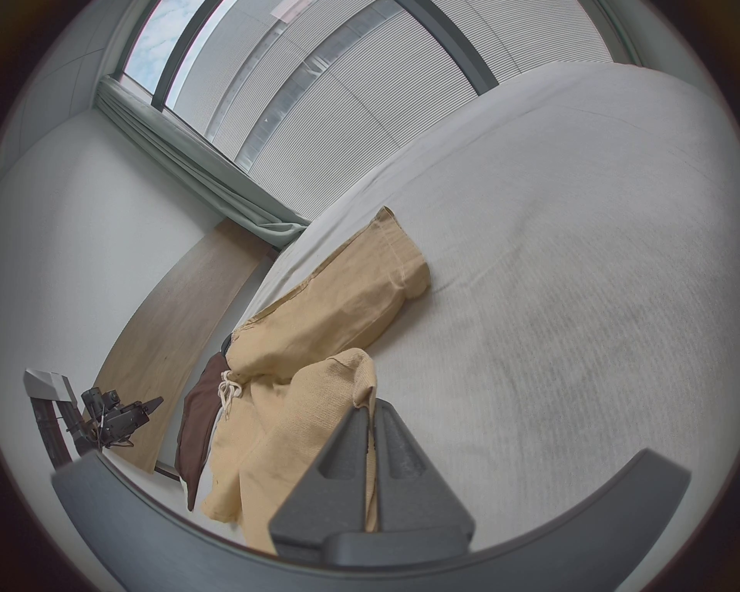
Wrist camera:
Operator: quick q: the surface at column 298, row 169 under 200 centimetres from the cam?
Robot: yes
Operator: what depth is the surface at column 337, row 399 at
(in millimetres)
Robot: 92 millimetres
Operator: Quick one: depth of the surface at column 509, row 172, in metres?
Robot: 0.162 metres
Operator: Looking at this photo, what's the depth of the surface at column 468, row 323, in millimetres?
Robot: 113 millimetres
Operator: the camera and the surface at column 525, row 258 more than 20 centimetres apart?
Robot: no
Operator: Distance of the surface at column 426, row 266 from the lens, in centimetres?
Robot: 13.5 centimetres
